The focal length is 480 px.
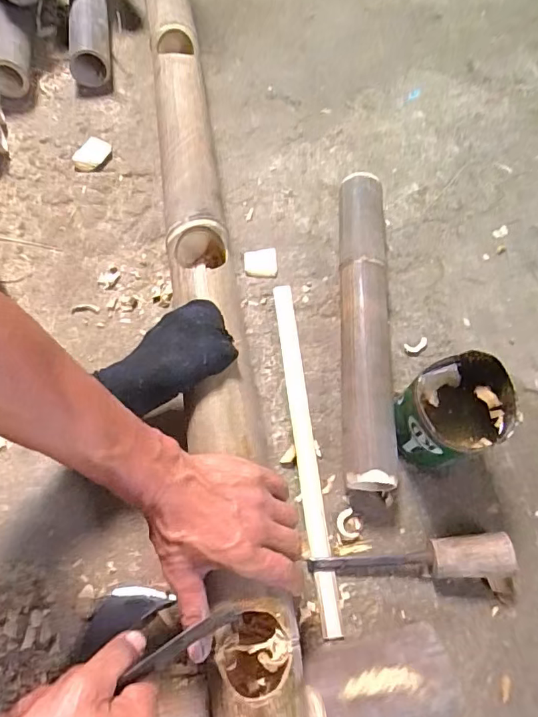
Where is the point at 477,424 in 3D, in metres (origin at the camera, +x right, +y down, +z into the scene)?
(0.217, 0.069, 0.512)

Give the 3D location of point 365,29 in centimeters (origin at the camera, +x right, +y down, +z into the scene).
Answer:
(18.6, -63.5, 92.0)

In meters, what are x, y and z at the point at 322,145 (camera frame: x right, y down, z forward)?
(0.086, -0.341, 0.768)

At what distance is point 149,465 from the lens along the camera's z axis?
1.225 ft

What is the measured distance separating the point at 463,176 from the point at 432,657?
648mm

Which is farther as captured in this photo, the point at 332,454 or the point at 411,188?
the point at 411,188

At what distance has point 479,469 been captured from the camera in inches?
22.21

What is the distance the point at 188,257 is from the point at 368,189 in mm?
265

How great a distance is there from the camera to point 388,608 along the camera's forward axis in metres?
0.505

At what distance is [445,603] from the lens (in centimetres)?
50.7

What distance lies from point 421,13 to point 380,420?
841mm

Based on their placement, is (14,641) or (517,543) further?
(517,543)

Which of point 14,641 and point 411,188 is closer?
point 14,641

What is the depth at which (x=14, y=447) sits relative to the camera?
553mm

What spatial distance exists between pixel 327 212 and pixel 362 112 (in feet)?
0.778

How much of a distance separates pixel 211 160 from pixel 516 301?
17.81 inches

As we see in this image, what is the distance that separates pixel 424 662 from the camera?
436mm

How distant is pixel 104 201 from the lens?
711 millimetres

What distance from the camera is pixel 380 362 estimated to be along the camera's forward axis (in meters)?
0.549

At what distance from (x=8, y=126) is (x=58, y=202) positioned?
18.1 centimetres

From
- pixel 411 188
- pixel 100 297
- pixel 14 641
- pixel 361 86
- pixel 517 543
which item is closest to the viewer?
pixel 14 641

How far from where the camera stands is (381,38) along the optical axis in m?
0.891

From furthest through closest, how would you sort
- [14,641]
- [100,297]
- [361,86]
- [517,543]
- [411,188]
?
[361,86], [411,188], [100,297], [517,543], [14,641]
